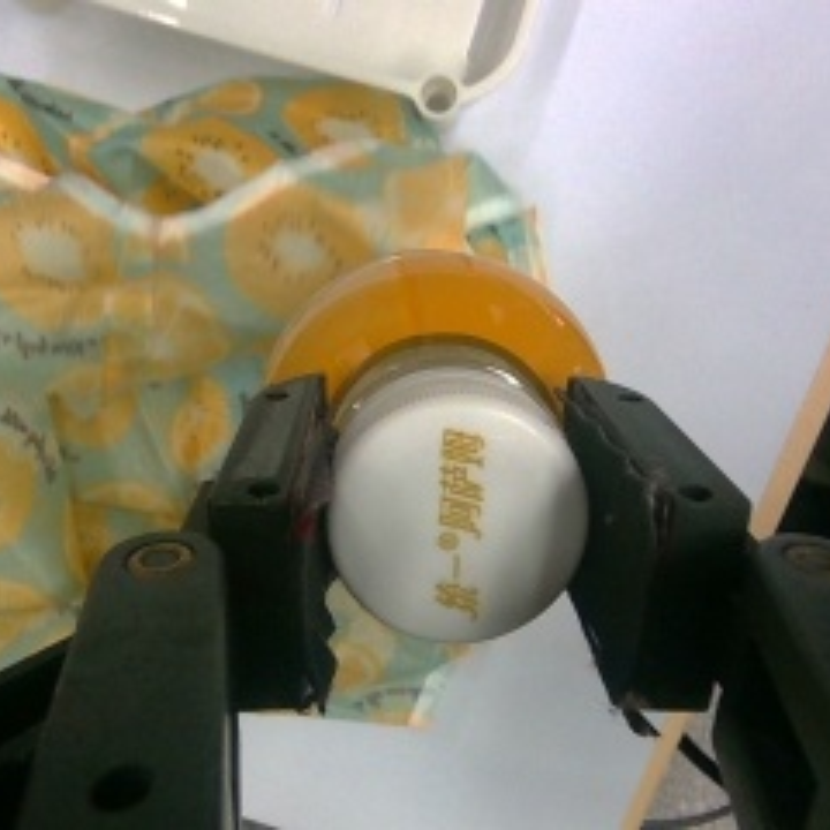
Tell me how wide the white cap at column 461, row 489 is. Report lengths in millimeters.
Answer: about 30 millimeters
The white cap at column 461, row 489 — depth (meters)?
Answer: about 0.09 meters
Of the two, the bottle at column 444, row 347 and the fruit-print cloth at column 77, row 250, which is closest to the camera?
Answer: the bottle
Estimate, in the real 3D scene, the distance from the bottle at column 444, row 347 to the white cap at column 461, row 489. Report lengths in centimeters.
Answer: about 3 centimeters
